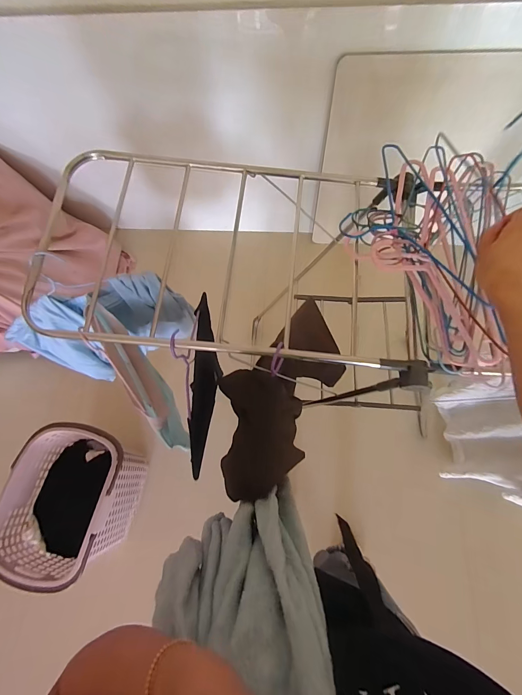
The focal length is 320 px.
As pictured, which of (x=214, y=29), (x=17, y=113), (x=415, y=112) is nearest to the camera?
(x=214, y=29)

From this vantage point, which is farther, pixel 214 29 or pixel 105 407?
pixel 105 407

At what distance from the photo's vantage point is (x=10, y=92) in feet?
4.680

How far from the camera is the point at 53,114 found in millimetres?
1538

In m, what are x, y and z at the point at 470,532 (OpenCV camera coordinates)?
(0.790, 0.698, 1.203)

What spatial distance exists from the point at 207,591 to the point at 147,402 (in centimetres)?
40.3

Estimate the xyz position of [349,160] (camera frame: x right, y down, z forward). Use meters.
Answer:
(0.355, -0.755, 1.285)

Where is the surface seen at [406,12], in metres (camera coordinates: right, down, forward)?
(0.460, -1.063, 1.012)

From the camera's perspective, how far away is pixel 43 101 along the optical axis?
148.8 cm

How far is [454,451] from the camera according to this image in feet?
4.408

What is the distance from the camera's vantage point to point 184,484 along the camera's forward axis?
143.7 centimetres

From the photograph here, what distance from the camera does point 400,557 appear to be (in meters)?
1.271

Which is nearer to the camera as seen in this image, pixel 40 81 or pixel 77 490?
pixel 77 490

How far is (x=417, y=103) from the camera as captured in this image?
1127 mm

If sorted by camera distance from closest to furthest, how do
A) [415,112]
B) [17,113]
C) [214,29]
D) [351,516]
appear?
[214,29] → [415,112] → [351,516] → [17,113]

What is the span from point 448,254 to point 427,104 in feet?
2.905

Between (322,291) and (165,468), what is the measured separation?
974 millimetres

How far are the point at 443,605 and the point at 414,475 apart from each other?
1.427 ft

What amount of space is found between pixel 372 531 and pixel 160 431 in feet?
3.607

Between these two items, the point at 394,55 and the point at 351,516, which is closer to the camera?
the point at 394,55

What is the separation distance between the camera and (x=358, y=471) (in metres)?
1.376

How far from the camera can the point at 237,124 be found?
1234 millimetres

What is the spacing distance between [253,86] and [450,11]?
2.138 ft
